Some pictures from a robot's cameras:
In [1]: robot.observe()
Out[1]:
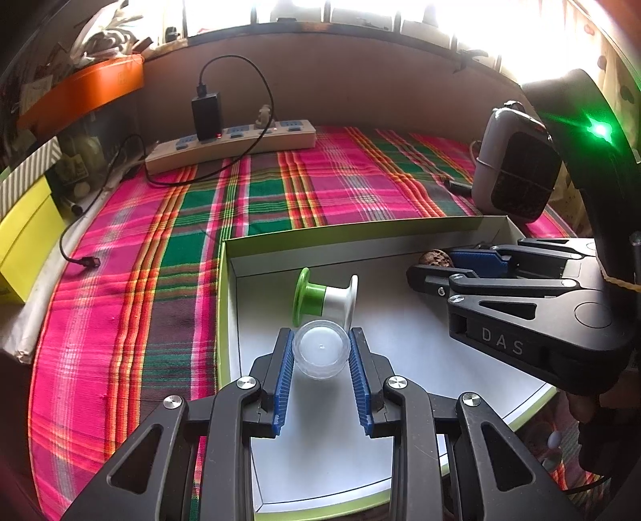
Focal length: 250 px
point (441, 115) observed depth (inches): 17
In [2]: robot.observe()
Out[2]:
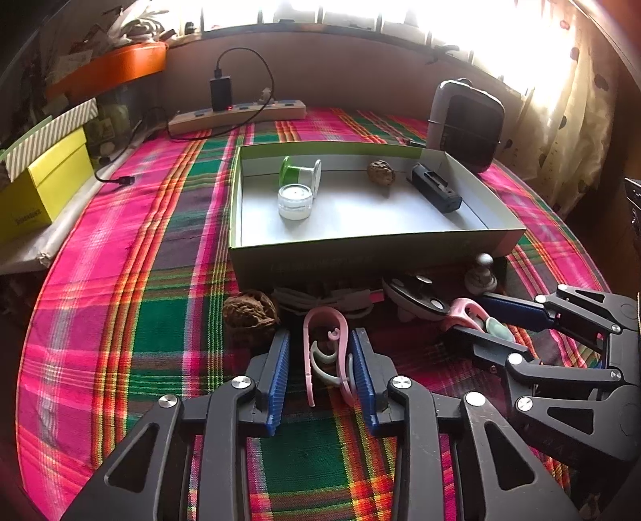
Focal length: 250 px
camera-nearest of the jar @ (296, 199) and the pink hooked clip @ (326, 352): pink hooked clip
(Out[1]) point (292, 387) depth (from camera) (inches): 5
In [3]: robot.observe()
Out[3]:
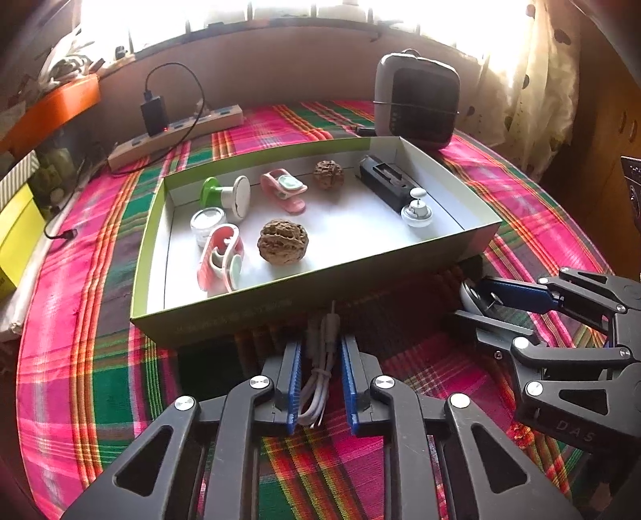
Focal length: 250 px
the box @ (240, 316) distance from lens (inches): 5
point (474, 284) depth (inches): 5
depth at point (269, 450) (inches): 4
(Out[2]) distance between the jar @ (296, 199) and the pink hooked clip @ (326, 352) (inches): 4
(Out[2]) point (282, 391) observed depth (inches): 3
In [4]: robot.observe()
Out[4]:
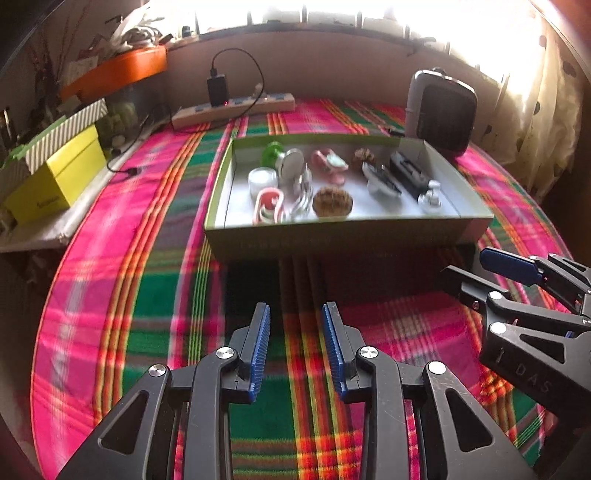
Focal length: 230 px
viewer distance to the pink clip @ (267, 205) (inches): 7
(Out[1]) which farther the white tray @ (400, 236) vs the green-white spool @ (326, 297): white tray
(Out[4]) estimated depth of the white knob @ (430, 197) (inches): 7
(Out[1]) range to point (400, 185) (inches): 10
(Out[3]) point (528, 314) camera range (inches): 5
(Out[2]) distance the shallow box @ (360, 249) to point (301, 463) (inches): 5
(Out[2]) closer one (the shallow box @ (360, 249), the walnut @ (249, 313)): walnut
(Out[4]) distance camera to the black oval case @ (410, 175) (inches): 8
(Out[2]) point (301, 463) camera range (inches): 3
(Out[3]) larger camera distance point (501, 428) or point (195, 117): point (195, 117)
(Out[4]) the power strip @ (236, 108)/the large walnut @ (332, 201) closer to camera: large walnut
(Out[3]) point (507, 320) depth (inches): 5
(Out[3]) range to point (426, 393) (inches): 4
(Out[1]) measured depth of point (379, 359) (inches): 4
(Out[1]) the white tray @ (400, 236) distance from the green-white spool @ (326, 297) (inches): 3
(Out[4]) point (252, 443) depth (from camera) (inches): 3
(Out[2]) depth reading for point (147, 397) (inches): 4
